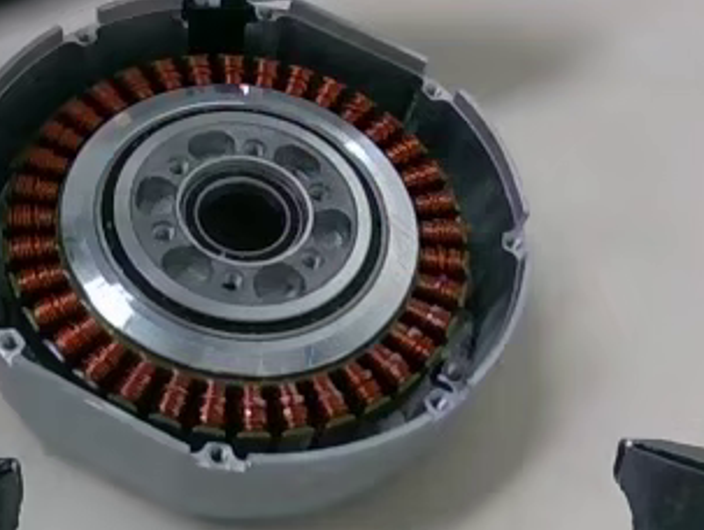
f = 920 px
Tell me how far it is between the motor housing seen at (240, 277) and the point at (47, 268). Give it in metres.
0.031 metres
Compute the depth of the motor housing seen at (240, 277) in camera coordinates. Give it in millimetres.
148 millimetres
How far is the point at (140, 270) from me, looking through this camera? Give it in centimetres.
14.3 centimetres
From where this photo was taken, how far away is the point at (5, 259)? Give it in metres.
0.143 metres
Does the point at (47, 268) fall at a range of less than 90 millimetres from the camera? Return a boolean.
False
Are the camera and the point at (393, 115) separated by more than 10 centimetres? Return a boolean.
True
